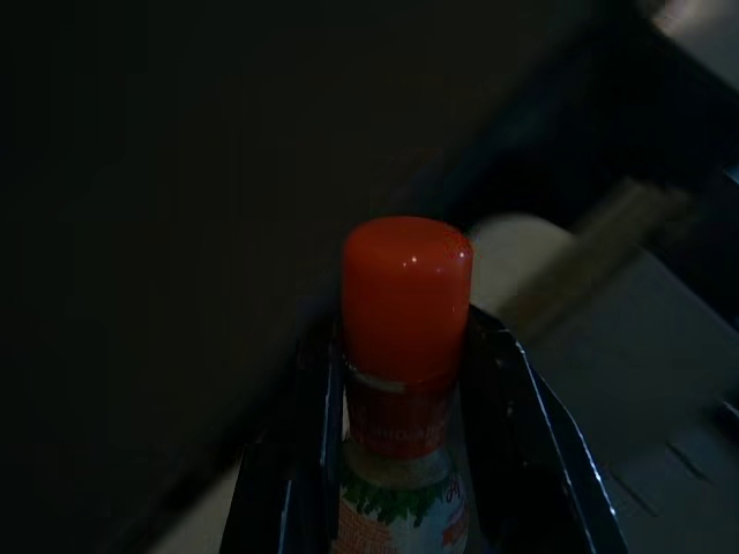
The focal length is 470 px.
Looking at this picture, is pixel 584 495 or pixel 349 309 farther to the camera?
pixel 349 309

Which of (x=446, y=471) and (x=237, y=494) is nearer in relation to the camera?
(x=237, y=494)

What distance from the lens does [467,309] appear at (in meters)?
0.09

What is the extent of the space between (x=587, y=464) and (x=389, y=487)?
0.137 ft

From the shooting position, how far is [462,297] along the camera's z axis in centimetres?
8.5

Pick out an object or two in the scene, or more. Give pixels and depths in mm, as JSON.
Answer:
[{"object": "small red-capped bottle", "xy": [404, 382], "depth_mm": 87}]

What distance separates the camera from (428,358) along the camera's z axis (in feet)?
0.28

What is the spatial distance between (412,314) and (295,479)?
32mm

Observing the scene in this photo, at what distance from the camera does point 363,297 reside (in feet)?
0.27

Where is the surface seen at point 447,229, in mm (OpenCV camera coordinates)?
(14, -9, 89)

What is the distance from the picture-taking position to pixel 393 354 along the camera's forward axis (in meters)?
0.09

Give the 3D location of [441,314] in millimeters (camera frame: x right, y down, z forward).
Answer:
(12, 7, 83)

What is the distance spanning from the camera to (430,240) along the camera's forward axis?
0.08 m

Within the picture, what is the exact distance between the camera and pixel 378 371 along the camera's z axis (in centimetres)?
8.7

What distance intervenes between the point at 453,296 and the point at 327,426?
0.03 meters

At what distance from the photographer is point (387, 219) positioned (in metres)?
0.09

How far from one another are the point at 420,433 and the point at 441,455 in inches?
0.41
